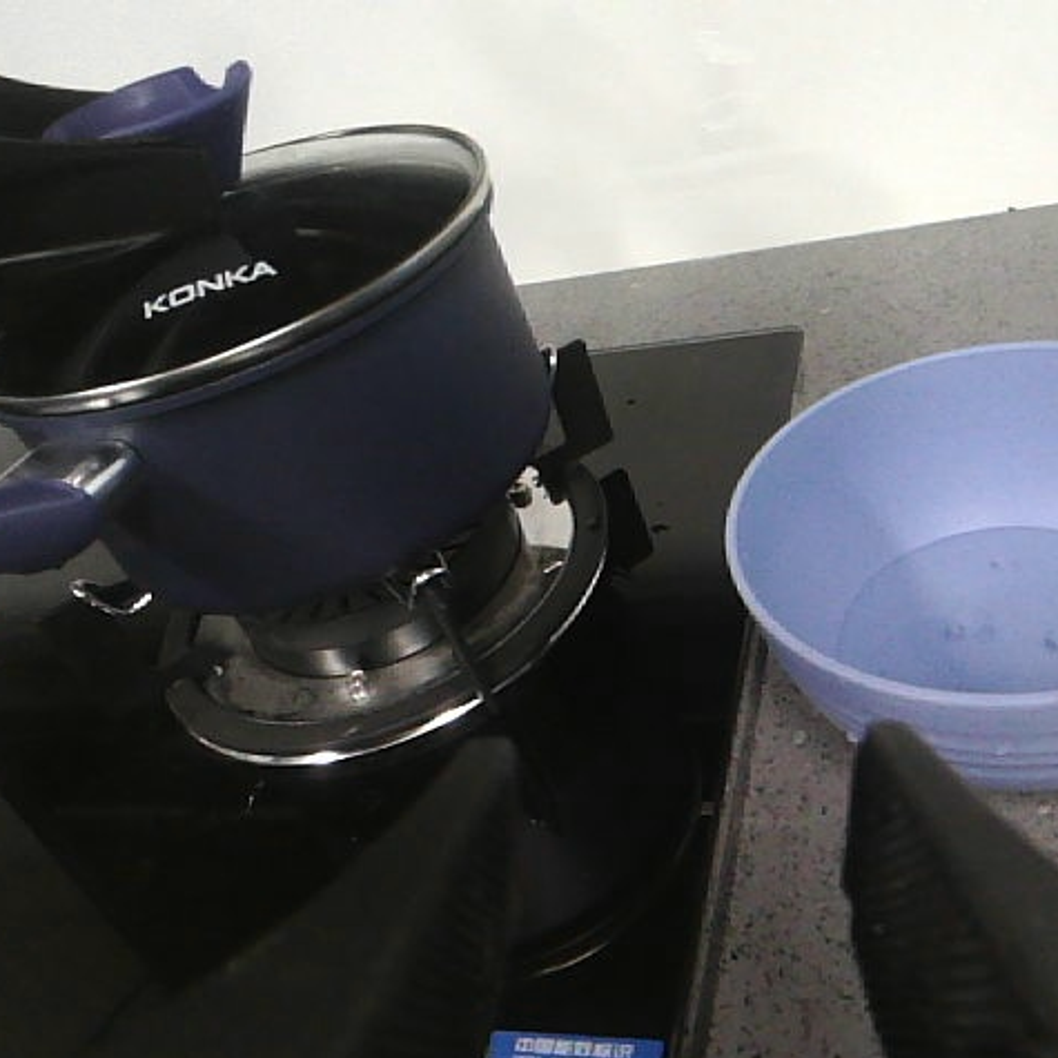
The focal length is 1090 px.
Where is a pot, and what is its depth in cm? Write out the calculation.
Location: (306, 399)
Edges: (33, 451), (519, 304)
Size in pixels = sqrt((519 - 33)^2 + (451 - 304)^2) = 508 px
True size: about 14.6 cm
Distance from the camera = focal length * true size / size in pixels = 1090 * 14.6 / 508 = 31.3 cm
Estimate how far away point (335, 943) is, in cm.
7.5
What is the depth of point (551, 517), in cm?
43.6
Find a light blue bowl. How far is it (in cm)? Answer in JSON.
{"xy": [1032, 551], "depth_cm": 35.7}
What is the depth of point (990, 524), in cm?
36.8
